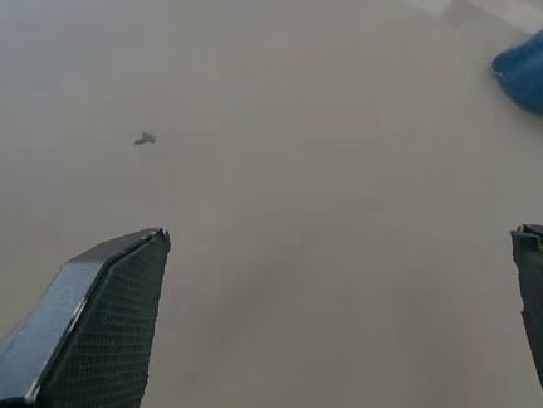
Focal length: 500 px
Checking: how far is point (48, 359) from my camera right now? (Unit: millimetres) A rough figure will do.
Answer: 61 millimeters
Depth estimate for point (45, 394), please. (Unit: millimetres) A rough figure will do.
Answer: 58 millimeters
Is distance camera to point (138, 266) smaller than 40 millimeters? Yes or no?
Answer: no
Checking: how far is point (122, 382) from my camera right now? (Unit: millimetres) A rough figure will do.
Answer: 77 millimeters
